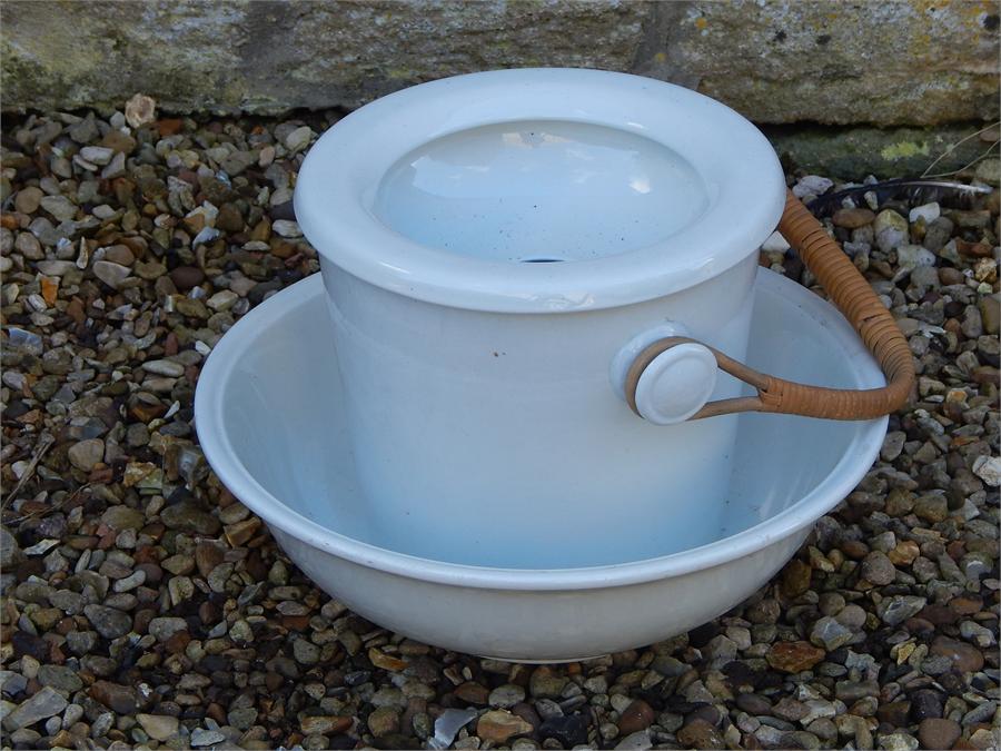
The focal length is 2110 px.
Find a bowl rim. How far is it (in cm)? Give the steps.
Position in the image: (528, 575)
Endpoints: (211, 464), (862, 475)
Size in pixels = sqrt((862 - 211)^2 + (475 - 464)^2) = 651 px
Real size ≈ 35.6 cm
Depth = focal length * real size / size in pixels = 2110 * 35.6 / 651 = 115.4 cm
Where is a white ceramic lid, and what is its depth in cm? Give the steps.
Position in the image: (538, 189)
Endpoints: (295, 196), (782, 186)
Size in pixels = sqrt((782 - 295)^2 + (196 - 186)^2) = 487 px
Real size ≈ 28.3 cm
Depth = focal length * real size / size in pixels = 2110 * 28.3 / 487 = 122.6 cm
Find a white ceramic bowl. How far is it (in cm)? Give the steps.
Position in the image: (528, 599)
Endpoints: (211, 465), (840, 498)
Size in pixels = sqrt((840 - 211)^2 + (498 - 465)^2) = 630 px
Real size ≈ 35.9 cm
Depth = focal length * real size / size in pixels = 2110 * 35.9 / 630 = 120.2 cm
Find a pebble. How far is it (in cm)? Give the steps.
Position in the image: (794, 656)
Endpoints: (766, 658), (825, 653)
Size in pixels = sqrt((825 - 766)^2 + (658 - 653)^2) = 59 px
Real size ≈ 3.6 cm
Depth = focal length * real size / size in pixels = 2110 * 3.6 / 59 = 128.7 cm
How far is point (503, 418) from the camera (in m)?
1.13
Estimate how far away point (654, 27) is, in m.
1.63
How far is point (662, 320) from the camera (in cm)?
111.0
